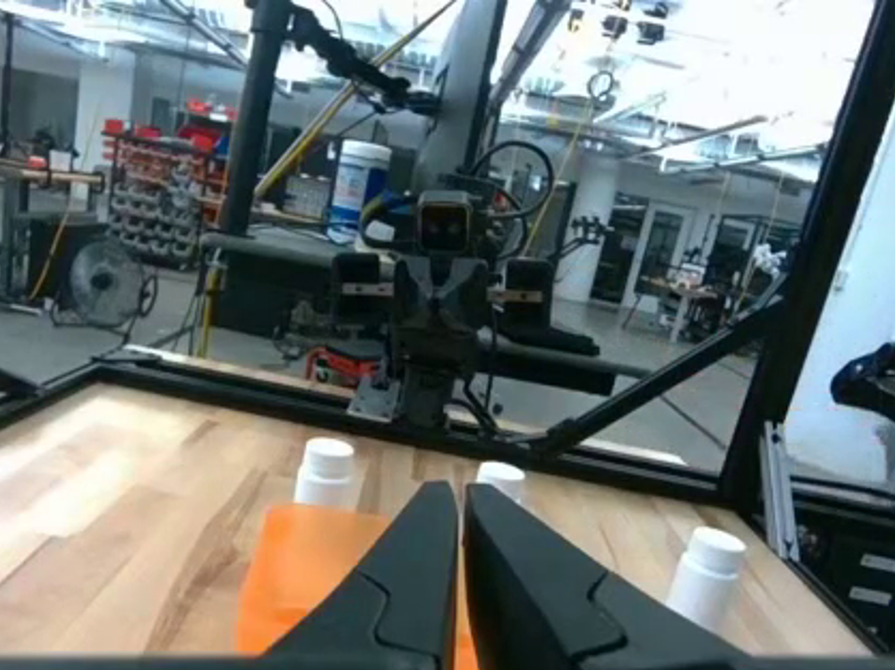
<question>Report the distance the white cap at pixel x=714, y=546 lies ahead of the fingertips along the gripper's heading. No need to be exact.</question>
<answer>13 in from the fingertips.</answer>
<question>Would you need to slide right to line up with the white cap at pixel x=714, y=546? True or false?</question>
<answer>True.</answer>
